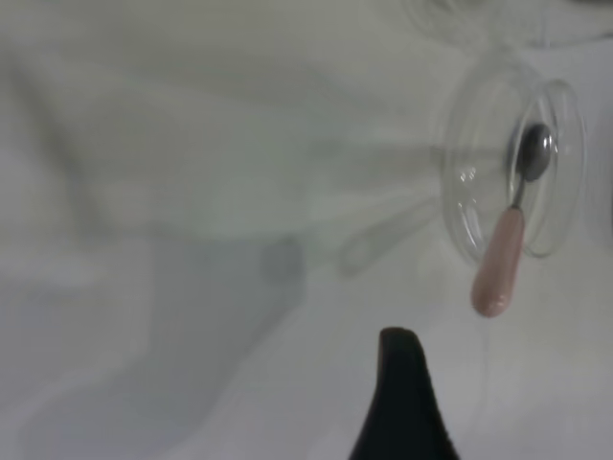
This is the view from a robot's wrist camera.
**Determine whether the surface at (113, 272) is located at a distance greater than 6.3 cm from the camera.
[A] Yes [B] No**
[A] Yes

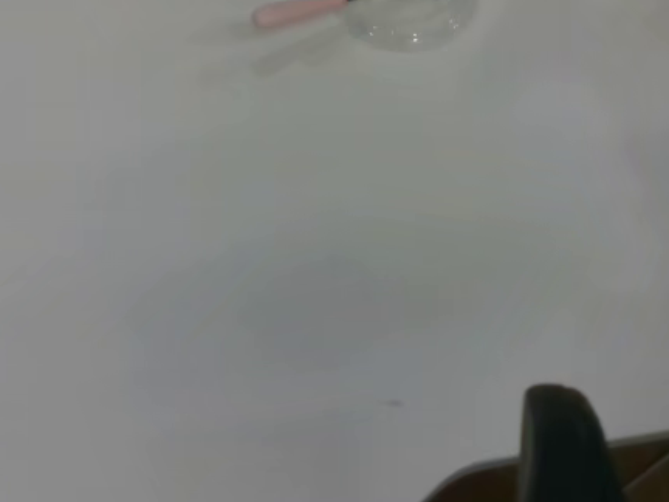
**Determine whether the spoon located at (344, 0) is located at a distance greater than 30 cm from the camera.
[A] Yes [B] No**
[A] Yes

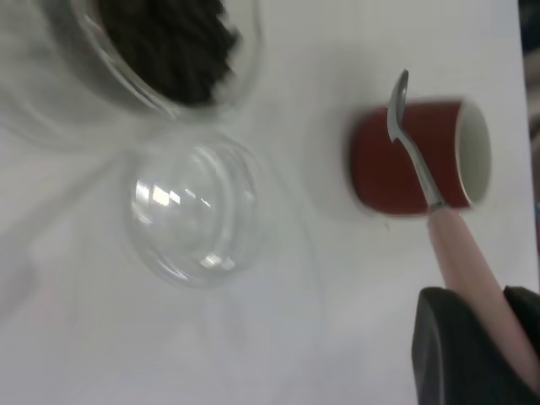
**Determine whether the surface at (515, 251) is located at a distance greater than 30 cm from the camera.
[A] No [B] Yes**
[B] Yes

